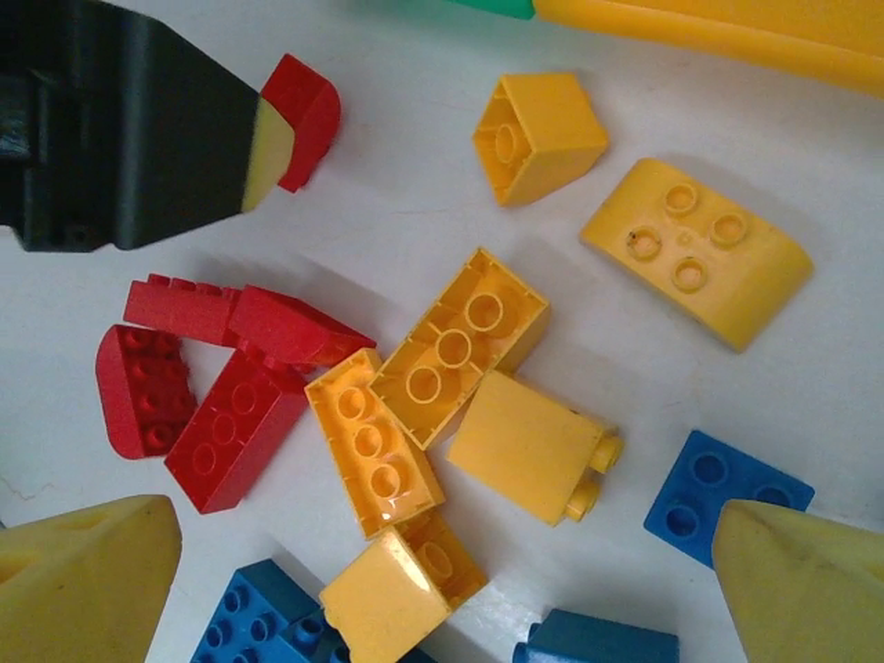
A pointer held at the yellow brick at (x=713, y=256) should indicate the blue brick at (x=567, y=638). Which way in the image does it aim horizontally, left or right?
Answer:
left
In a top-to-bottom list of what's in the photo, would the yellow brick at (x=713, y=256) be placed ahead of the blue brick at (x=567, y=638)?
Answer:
yes
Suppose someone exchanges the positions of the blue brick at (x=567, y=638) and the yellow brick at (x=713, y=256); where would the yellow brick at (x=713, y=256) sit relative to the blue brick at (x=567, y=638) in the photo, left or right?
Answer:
left
